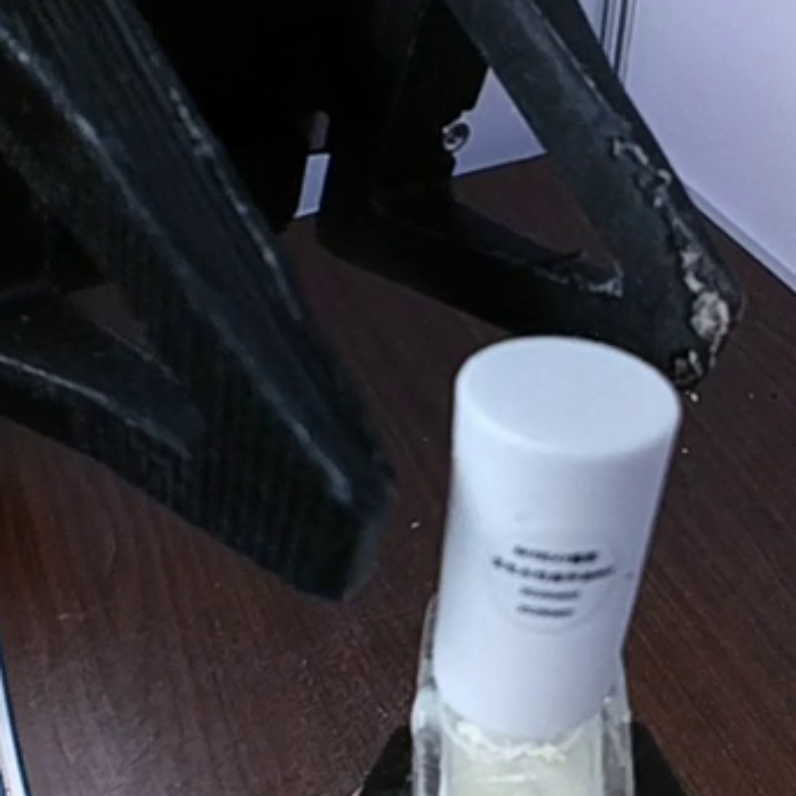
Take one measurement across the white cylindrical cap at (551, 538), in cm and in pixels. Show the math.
True size ≈ 1.4 cm
Edge pixels: (449, 515), (642, 560)
Size in pixels = √((642 − 449)² + (560 − 515)²) = 198 px
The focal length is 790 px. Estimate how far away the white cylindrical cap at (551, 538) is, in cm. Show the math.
Distance from the camera = focal length × true size ÷ size in pixels = 790 × 1.4 ÷ 198 = 5.6 cm
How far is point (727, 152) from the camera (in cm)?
77.6
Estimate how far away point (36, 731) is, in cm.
36.9
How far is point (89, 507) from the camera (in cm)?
48.9
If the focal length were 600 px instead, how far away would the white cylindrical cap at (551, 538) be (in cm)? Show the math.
Distance from the camera = focal length × true size ÷ size in pixels = 600 × 1.4 ÷ 198 = 4.2 cm
